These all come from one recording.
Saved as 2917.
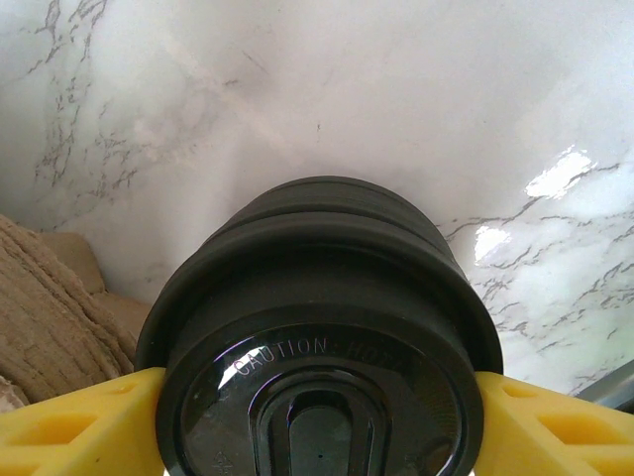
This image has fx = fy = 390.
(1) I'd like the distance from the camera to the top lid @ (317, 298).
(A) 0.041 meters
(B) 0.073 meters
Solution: B
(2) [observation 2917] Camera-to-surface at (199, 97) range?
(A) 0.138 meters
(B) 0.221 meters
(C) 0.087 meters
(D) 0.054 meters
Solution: A
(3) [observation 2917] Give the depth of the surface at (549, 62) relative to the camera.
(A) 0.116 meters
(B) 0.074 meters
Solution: A
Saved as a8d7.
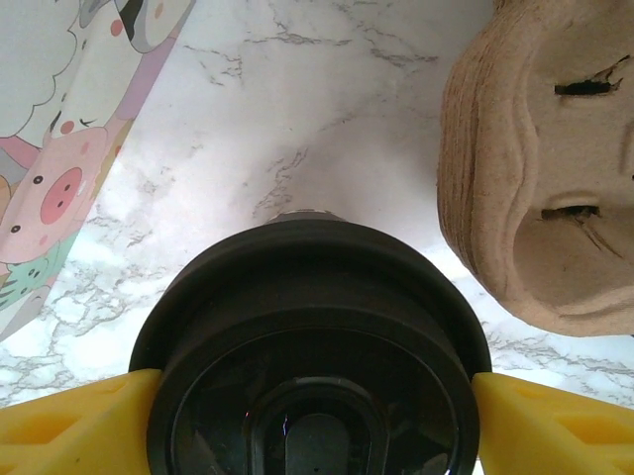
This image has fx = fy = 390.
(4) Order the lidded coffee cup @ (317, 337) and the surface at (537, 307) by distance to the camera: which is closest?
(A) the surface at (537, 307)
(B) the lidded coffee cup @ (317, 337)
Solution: B
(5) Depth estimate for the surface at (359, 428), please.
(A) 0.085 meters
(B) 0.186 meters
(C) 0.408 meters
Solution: A
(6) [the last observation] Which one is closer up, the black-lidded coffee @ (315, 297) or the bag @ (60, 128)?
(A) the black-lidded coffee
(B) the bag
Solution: A
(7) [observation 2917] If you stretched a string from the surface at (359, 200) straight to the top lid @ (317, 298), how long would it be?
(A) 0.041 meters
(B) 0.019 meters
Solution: A
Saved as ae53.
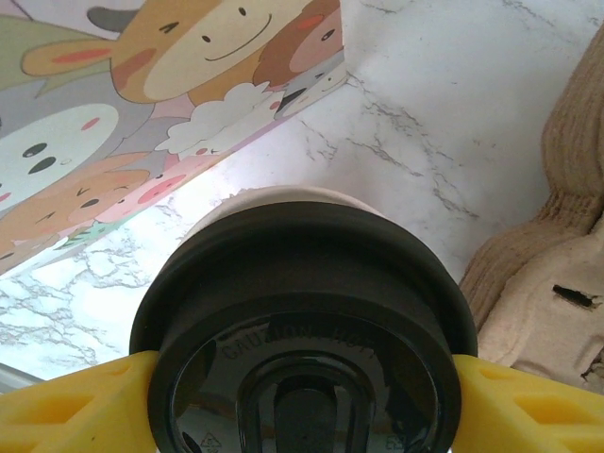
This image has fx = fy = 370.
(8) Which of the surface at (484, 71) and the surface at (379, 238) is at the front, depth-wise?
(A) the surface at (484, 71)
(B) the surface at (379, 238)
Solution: B
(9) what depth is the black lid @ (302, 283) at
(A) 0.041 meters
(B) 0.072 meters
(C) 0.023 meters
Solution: B
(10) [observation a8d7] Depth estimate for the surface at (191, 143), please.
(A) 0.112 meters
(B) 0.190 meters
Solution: B
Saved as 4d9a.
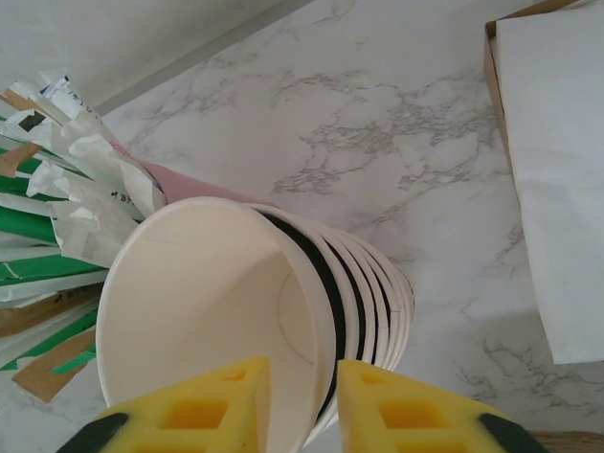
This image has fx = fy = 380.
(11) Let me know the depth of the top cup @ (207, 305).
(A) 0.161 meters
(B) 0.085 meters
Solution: A
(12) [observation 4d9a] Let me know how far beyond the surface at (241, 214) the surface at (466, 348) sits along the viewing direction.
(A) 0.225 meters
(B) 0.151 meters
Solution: B
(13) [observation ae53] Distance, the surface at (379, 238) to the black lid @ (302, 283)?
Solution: 0.023 meters
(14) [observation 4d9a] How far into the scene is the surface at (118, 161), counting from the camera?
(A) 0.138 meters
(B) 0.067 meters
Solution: A
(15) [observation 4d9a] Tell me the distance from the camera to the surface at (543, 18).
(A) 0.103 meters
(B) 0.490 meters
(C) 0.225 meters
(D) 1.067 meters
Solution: C
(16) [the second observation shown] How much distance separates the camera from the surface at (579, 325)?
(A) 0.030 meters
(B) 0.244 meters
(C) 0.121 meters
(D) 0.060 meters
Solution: C
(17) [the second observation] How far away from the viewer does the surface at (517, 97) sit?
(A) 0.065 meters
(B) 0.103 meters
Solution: B
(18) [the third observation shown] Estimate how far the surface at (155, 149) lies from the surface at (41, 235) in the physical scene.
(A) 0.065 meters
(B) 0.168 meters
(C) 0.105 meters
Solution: A
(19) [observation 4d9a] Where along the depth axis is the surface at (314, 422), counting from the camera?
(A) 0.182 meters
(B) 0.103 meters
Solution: B
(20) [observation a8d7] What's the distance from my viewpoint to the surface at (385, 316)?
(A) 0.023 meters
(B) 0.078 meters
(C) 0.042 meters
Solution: B
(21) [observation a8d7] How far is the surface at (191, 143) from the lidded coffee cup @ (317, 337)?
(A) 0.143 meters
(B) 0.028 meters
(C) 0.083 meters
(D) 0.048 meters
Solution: A
